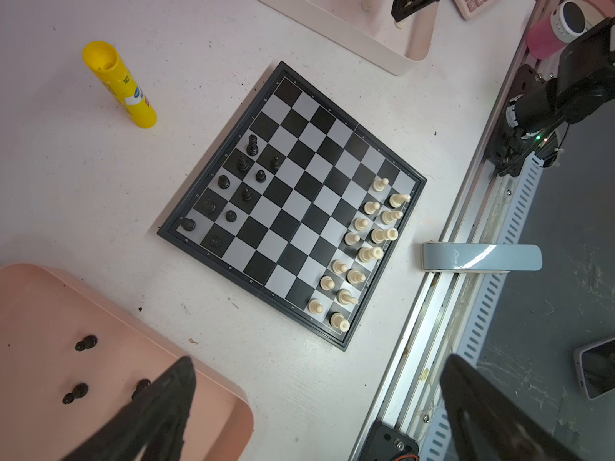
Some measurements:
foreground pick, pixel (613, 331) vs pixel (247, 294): pixel (247, 294)
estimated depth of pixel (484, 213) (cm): 40.7
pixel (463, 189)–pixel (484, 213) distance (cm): 5.3
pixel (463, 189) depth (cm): 40.3
